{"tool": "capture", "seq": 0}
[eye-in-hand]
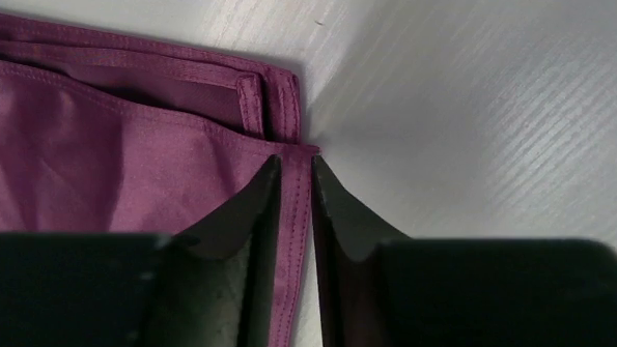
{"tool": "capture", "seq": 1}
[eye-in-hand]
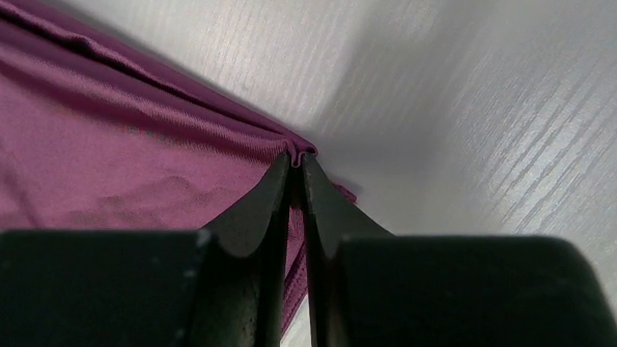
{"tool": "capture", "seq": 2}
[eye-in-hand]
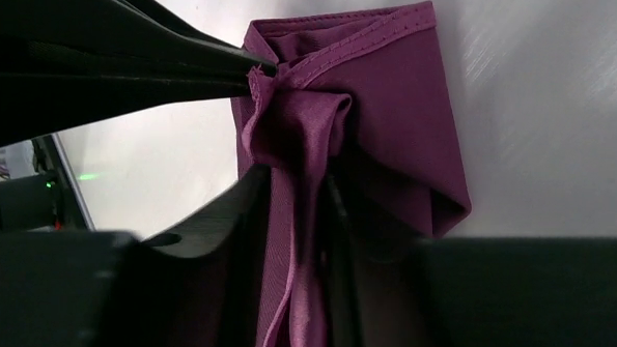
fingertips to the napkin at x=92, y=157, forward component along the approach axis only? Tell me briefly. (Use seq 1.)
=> Around 2.0 cm forward.
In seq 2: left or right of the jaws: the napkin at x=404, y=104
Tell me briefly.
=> Right, no doubt.
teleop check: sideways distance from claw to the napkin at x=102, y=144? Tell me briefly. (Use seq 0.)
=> Roughly 9.0 cm left for the napkin at x=102, y=144.
